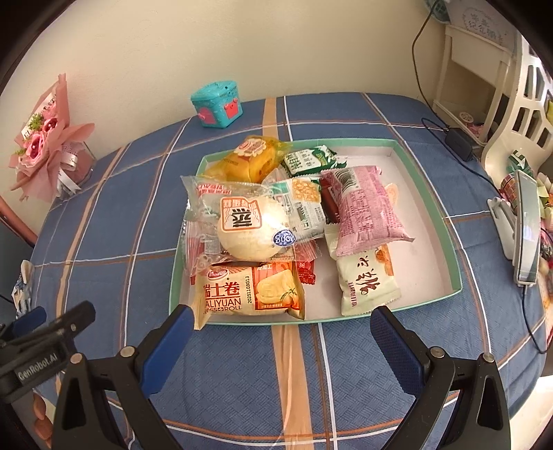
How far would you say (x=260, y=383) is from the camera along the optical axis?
0.543 ft

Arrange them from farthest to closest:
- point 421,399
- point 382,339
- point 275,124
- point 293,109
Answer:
point 293,109 > point 275,124 > point 382,339 > point 421,399

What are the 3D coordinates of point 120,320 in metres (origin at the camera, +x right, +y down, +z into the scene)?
(-0.210, 0.100, 0.208)

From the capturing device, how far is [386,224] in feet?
0.499

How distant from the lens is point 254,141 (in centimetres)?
22.5

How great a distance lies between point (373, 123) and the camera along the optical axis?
12.91 inches

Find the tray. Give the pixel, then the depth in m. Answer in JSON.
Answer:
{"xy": [449, 242], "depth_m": 0.175}

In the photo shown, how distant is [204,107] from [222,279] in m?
0.355

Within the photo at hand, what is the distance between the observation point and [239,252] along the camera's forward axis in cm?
15.6

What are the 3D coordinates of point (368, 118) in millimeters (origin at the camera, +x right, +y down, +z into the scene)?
(173, -243, 336)

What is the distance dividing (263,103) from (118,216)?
0.389m

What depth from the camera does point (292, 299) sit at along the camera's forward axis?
167 millimetres

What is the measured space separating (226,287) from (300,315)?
0.212 feet

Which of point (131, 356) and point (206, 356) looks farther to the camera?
point (206, 356)

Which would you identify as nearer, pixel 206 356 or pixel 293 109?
pixel 206 356

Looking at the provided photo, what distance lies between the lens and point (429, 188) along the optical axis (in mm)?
245

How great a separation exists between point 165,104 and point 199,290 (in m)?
0.537

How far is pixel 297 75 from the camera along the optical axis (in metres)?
0.392
